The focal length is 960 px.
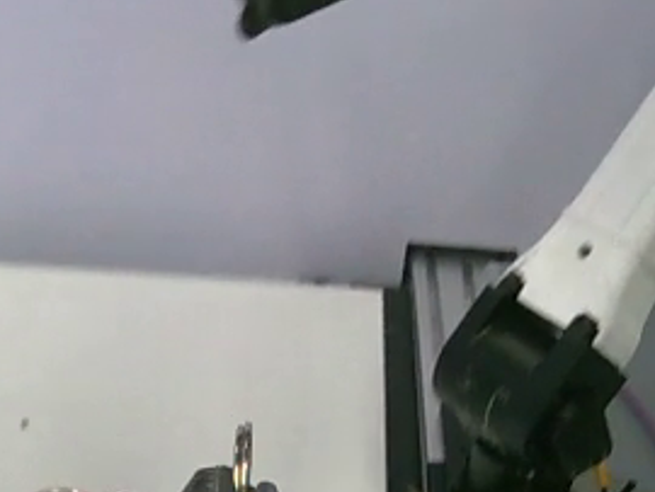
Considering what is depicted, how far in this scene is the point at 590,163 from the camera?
30.57 inches

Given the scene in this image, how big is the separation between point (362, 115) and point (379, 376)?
0.683 ft

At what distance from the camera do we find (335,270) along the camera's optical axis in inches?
32.67

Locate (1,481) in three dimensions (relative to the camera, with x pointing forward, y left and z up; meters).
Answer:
(0.564, 0.202, -0.144)

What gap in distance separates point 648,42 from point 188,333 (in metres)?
0.395

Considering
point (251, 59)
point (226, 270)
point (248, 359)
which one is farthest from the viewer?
point (226, 270)

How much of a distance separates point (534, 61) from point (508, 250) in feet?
0.525

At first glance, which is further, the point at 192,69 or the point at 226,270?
the point at 226,270

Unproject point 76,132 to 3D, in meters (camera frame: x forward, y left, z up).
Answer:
(0.771, 0.201, 0.089)

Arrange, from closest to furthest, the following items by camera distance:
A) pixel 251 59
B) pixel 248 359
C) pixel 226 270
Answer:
pixel 248 359 → pixel 251 59 → pixel 226 270

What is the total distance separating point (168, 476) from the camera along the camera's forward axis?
579mm

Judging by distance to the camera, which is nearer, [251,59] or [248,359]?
[248,359]

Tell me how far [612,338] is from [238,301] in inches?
13.77

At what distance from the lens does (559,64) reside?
2.423ft

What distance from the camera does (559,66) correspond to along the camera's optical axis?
73.9 centimetres

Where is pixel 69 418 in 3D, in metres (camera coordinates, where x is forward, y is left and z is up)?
(0.618, 0.172, -0.114)

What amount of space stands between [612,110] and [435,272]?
18.3 cm

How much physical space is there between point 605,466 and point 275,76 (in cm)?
37.2

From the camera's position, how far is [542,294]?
47.4cm

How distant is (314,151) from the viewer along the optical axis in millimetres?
776

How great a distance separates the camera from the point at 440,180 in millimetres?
787

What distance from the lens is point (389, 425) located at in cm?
63.8
